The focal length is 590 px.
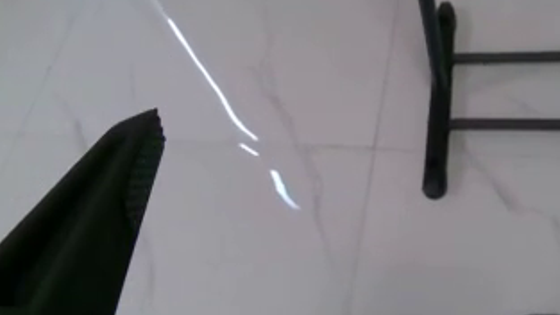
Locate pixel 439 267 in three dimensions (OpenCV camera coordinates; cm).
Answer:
(25.5, 17.6, 91.1)

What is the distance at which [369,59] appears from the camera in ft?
3.742

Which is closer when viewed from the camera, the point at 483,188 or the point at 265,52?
the point at 483,188

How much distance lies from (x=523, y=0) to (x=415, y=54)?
0.239 metres

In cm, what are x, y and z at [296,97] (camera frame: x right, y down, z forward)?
(3.4, -11.8, 115.2)

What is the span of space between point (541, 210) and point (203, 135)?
2.120 ft

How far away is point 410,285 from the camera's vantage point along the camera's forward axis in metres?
0.914

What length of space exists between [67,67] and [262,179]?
59.7cm

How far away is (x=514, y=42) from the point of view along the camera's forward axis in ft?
3.470

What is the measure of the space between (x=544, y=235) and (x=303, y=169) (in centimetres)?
43.0

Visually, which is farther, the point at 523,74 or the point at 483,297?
the point at 523,74

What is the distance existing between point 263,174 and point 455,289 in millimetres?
403

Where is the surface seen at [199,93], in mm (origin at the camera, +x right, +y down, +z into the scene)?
(-164, -132, 1228)

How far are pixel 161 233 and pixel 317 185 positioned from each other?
0.992 feet

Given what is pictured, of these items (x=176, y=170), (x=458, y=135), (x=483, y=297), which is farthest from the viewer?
(x=176, y=170)

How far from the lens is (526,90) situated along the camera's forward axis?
1.004m

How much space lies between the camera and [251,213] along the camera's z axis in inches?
41.76

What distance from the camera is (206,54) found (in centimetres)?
127.2

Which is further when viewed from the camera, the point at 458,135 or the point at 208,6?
the point at 208,6

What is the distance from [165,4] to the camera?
4.539 ft

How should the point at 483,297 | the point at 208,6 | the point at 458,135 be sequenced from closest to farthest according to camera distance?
the point at 483,297
the point at 458,135
the point at 208,6

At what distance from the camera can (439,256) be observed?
920 mm

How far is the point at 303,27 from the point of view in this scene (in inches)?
48.36
